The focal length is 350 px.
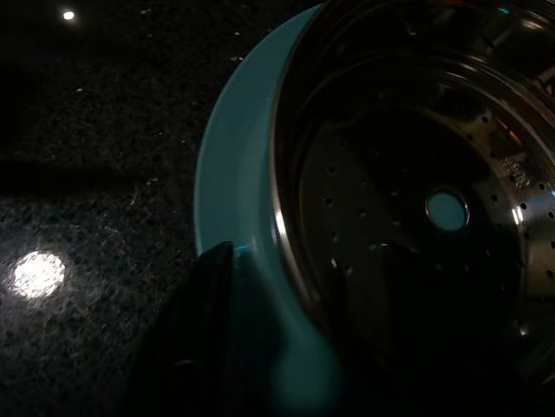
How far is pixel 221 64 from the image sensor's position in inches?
6.57

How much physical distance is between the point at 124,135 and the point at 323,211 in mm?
89

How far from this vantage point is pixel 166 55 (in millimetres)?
164

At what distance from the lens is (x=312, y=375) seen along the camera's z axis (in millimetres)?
101

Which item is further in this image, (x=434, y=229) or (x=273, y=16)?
(x=273, y=16)

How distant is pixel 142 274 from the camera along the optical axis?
0.132m

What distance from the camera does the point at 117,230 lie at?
13.6cm

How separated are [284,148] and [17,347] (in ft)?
0.370

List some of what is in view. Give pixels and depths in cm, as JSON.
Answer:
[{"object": "teal plate", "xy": [234, 164], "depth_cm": 11.9}]

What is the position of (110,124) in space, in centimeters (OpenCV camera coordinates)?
(-7.1, -3.2, 14.8)

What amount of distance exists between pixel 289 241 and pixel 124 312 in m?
0.082

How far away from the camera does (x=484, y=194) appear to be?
15.6 cm

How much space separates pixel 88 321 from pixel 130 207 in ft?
0.144

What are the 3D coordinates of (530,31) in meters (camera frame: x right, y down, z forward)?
(0.104, -0.069, 0.145)

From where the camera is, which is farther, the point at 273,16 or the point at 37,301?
the point at 273,16

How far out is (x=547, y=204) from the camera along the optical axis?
15.4 centimetres

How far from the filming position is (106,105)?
15.1 centimetres

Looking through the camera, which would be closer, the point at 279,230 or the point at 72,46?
the point at 279,230
